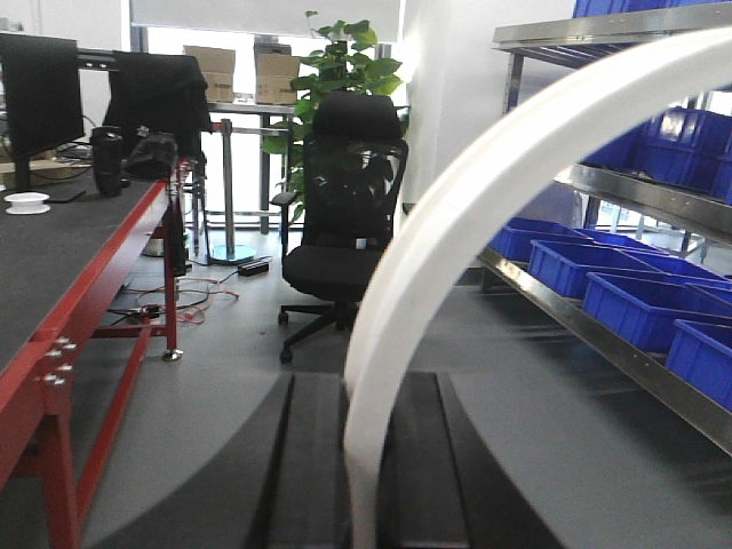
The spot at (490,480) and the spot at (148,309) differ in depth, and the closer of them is the spot at (490,480).
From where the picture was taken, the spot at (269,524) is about 0.07 meters away.
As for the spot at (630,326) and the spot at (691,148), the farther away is the spot at (691,148).
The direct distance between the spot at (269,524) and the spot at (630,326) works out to 2.05 meters.
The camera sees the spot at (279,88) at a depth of 3.16 meters.
